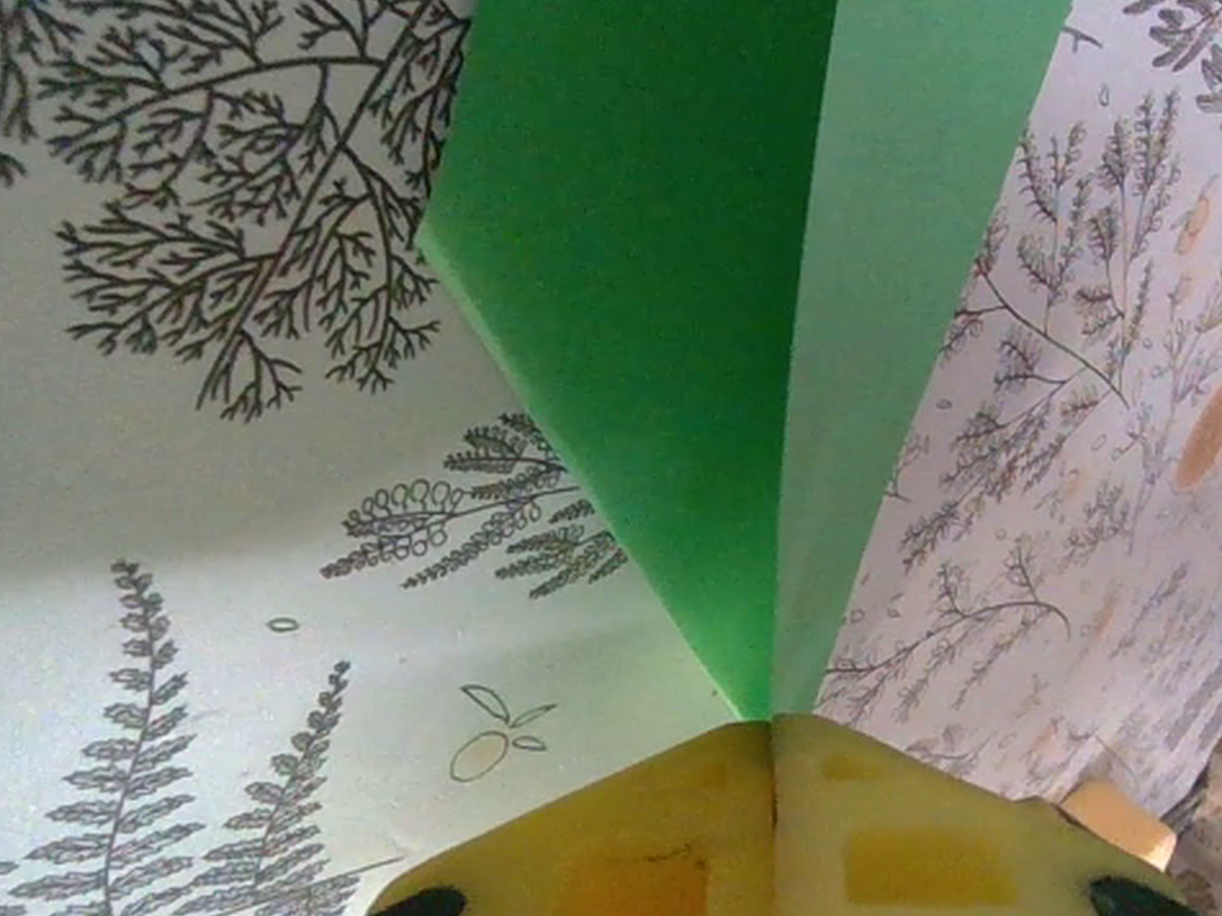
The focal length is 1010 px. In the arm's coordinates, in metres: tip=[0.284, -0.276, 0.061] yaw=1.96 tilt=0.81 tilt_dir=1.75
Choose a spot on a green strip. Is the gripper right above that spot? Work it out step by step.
Green strip: at (613, 227)
Spot straight below the gripper: (505, 546)
Offset right in the image ≈ 0.012 m
Offset up in the image ≈ 0.042 m
Image right, in the arm's axes = (cos(yaw), sin(yaw)) = (cos(1.96), sin(1.96)) = (-0.379, 0.925)
Image up, in the arm's axes = (-sin(yaw), cos(yaw)) = (-0.925, -0.379)
Move = offset right × image right + offset up × image up = 0.012 × (-0.379, 0.925) + 0.042 × (-0.925, -0.379) = (-0.043, -0.005) m
Target = tip + move = (0.284, -0.276) + (-0.043, -0.005) = (0.241, -0.281) m
Length of the move = √((-0.043)² + (-0.005)²) = 0.043 m
Lined up (within 0.02 m)? 0.043 ≥ 0.02, so no
